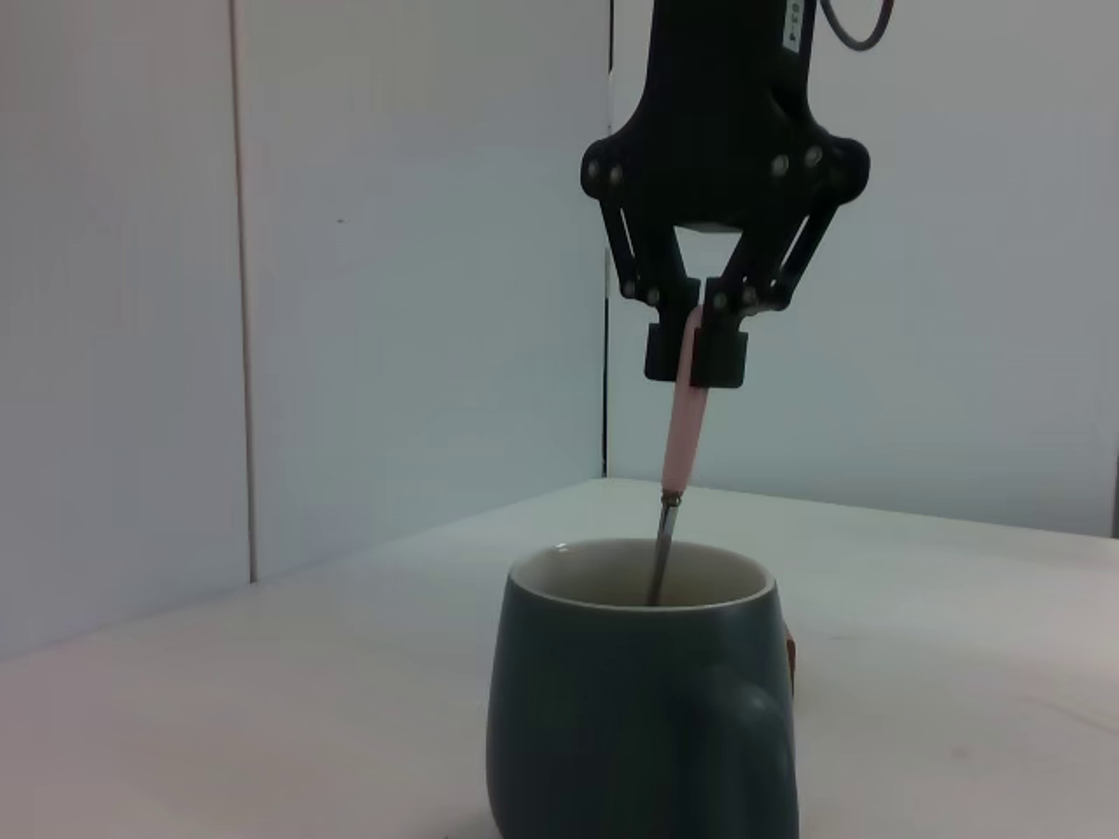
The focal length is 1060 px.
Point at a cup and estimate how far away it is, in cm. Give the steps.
Pixel: (639, 701)
Edges: (493, 666), (787, 666)
Size in the image = 787 - 493 = 294 px
Physical size: about 8.1 cm
Distance = focal length * physical size / size in the image = 1060 * 8.1 / 294 = 29.2 cm
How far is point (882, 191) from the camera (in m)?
0.83
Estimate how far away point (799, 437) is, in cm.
88.6
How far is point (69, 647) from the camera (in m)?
0.52
